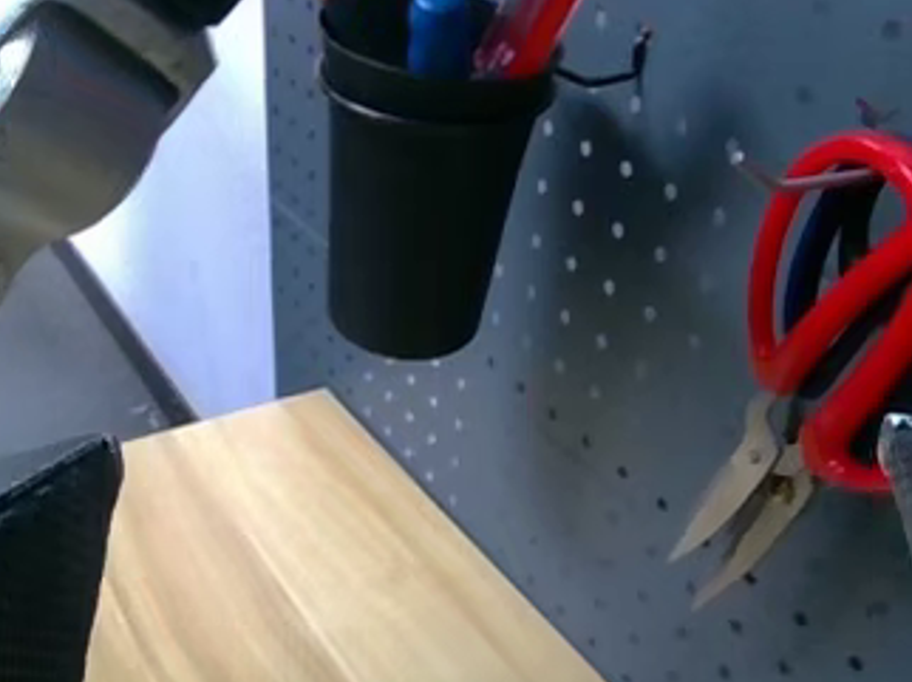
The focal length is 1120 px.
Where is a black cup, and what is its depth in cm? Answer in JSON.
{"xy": [429, 154], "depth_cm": 35.4}
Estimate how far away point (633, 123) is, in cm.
39.9
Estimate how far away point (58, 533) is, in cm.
8.7
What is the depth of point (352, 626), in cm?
52.6
